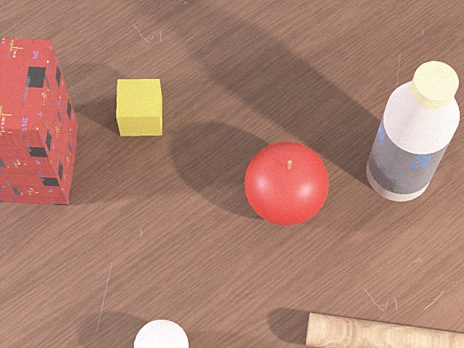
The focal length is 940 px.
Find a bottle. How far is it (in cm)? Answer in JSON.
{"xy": [414, 133], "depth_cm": 65.7}
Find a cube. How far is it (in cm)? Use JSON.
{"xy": [139, 107], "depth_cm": 75.2}
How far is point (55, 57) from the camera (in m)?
0.68
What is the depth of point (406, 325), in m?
0.70
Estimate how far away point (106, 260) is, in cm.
73.6
